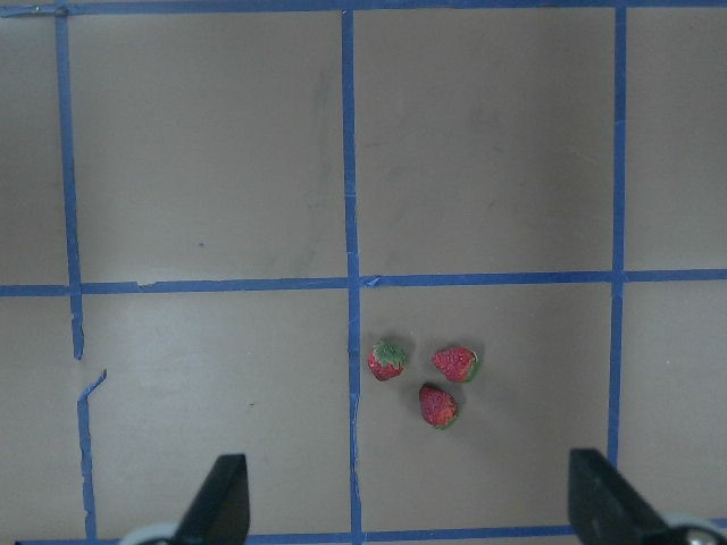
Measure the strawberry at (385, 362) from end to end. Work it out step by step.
Real size ≈ 3.3 cm
Edge pixels: (376, 379), (396, 345)
Apparent size = √((396 - 376)² + (379 - 345)²) = 39 px
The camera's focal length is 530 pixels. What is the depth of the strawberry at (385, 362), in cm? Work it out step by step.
Depth = focal length · real size / apparent size = 530 · 3.3 / 39 = 44.8 cm
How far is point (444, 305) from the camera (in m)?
0.472
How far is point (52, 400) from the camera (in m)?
0.471
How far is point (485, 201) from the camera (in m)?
0.463
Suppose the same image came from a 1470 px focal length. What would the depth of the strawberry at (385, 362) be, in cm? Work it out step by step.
Depth = focal length · real size / apparent size = 1470 · 3.3 / 39 = 124.4 cm
